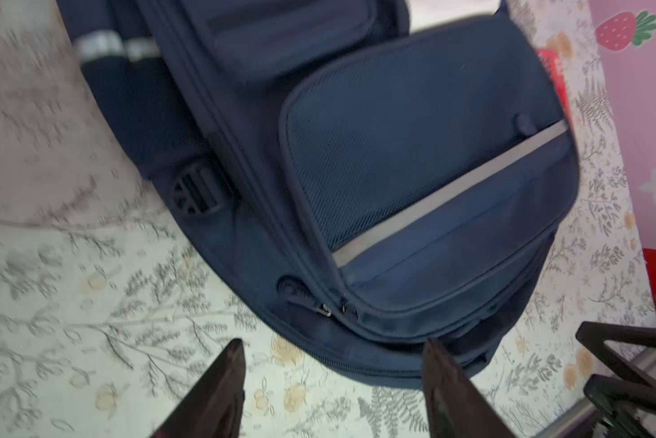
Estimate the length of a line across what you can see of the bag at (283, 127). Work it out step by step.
True span ≈ 30.8 cm
Opposite edges: (156, 188), (511, 20)
Span in pixels = sqrt((511 - 156)^2 + (188 - 20)^2) = 393 px
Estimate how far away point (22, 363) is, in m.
0.174
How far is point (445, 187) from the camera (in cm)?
20.8
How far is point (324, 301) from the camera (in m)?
0.189
